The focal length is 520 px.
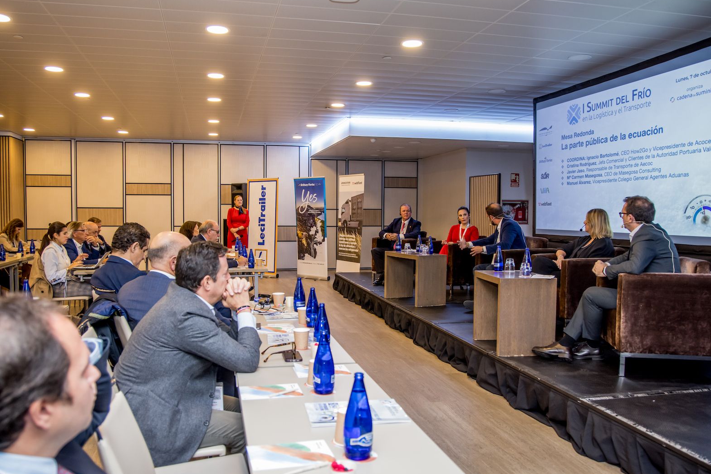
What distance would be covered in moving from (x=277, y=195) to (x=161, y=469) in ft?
30.8

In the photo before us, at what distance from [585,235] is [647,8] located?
2697 millimetres

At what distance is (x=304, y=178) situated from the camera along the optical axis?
10.9 m

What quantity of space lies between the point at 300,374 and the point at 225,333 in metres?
0.37

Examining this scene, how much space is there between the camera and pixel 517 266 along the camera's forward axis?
6.66 meters

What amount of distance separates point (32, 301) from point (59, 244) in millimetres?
5691

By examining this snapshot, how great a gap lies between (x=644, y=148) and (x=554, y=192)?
1433mm

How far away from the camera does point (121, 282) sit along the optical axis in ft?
12.0

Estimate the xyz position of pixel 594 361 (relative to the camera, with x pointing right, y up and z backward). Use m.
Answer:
(1.91, -1.00, -4.29)

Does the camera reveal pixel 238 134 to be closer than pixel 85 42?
No

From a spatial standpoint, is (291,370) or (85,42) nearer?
(291,370)

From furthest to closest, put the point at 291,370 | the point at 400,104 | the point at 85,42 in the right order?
1. the point at 400,104
2. the point at 85,42
3. the point at 291,370

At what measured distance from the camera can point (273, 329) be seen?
301 cm

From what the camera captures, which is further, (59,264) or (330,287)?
(330,287)

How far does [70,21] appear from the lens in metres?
4.35

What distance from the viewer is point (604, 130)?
596 cm

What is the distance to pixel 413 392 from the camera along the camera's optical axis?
421cm

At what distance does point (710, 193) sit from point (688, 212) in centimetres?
28

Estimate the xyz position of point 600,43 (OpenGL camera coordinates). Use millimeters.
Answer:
(2370, 1879, -5243)

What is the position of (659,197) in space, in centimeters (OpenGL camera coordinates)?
(293, 37, -522)

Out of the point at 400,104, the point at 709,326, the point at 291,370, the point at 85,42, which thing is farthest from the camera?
the point at 400,104

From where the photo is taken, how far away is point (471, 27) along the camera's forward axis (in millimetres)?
4728

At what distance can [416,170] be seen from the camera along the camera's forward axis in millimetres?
13192
